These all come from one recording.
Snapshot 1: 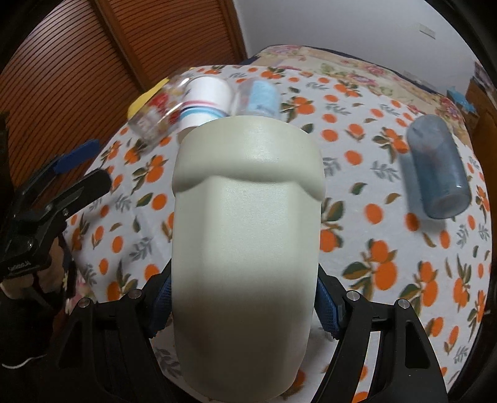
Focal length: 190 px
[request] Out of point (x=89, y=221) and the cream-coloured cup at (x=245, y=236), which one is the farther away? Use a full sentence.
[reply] Of the pair point (x=89, y=221) and the cream-coloured cup at (x=245, y=236), the one farther out is point (x=89, y=221).
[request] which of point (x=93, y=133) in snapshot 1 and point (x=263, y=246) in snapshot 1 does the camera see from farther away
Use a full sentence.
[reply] Looking at point (x=93, y=133) in snapshot 1 and point (x=263, y=246) in snapshot 1, the one further back is point (x=93, y=133) in snapshot 1.
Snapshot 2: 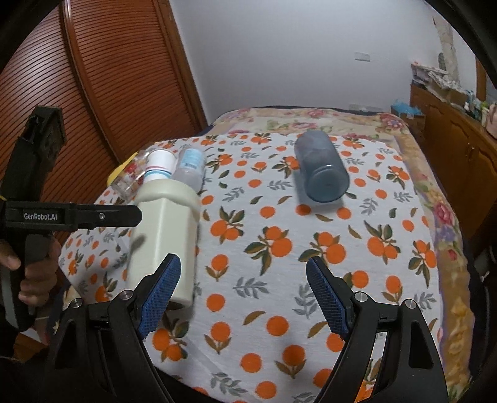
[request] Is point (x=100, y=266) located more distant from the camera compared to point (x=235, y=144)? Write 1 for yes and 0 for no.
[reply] 0
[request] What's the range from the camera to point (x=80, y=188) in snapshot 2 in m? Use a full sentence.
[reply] The distance between the lens and point (x=80, y=188) in snapshot 2 is 0.647 m.
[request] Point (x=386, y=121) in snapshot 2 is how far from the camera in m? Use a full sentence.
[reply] The scene depth at point (x=386, y=121) in snapshot 2 is 0.900 m.
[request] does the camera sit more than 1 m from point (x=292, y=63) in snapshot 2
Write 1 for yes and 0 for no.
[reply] 1
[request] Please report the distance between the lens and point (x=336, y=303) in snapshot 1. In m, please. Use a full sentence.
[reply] Point (x=336, y=303) in snapshot 1 appears at a camera distance of 0.068 m.
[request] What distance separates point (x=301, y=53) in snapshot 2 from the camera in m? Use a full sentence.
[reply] The camera sees point (x=301, y=53) in snapshot 2 at a depth of 1.427 m.
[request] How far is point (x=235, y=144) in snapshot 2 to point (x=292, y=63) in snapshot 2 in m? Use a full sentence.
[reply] The segment joining point (x=235, y=144) in snapshot 2 and point (x=292, y=63) in snapshot 2 has a length of 1.842 m.
